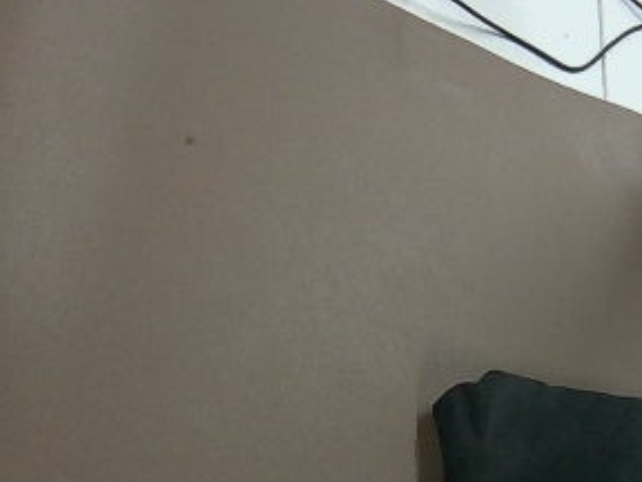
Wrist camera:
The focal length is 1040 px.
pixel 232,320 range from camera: 35.4 centimeters
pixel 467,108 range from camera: 45.9 centimeters
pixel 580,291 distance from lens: 43.4 centimeters
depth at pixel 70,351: 32.4 centimeters
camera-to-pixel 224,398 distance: 33.7 centimeters
